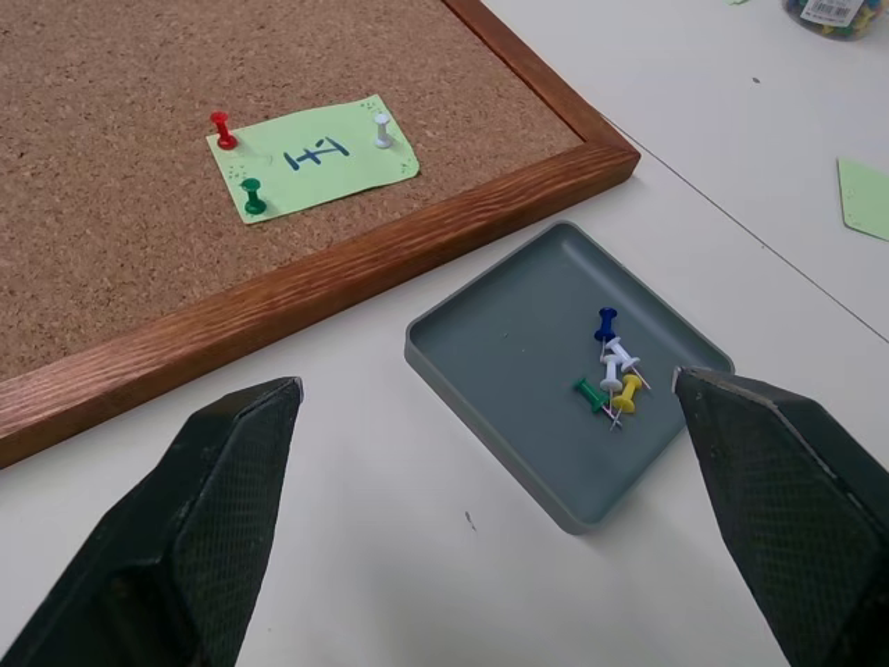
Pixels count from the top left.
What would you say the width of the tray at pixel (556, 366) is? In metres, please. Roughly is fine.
0.09 metres
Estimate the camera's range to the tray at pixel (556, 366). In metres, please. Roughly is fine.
0.20 metres
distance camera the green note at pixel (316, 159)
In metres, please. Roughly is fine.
0.22 metres
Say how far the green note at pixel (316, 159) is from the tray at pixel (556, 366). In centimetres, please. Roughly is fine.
13 centimetres
